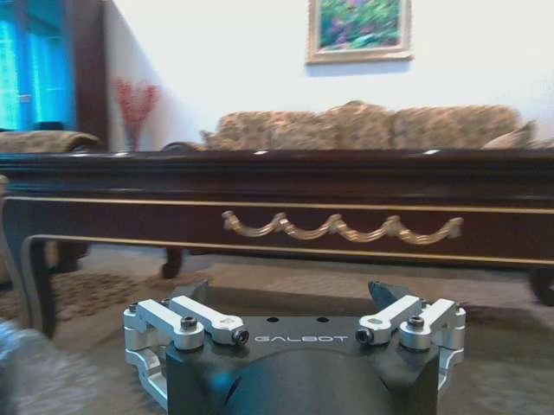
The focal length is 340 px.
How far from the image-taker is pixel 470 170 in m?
0.599

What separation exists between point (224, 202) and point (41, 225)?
1.573 feet

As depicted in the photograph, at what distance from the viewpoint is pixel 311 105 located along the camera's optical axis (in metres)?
2.727

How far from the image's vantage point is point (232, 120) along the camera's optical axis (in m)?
2.577

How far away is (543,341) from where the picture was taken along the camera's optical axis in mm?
965

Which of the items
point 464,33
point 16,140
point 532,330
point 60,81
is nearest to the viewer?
point 532,330

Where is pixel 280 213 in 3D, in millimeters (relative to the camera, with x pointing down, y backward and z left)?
(9, -695, -17)

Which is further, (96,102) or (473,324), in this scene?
(96,102)

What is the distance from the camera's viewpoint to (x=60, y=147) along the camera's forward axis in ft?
5.037

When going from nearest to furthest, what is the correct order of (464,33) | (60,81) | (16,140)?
(16,140)
(464,33)
(60,81)

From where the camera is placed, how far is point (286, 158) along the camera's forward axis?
650 mm

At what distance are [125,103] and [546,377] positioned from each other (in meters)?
3.065

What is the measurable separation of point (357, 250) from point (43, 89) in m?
3.243

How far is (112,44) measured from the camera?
3054 millimetres

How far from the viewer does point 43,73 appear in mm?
2855

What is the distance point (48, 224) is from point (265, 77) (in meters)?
2.318

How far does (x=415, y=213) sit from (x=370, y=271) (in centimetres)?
111.8

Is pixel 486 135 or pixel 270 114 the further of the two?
pixel 270 114

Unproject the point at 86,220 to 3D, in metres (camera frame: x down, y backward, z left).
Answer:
(0.029, -0.797, 0.437)

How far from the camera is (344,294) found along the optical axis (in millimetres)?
1353

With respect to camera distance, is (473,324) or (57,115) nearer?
(473,324)

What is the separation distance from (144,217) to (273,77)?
91.06 inches

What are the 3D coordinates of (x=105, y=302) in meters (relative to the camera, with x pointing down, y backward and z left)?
(0.347, -1.245, 0.613)
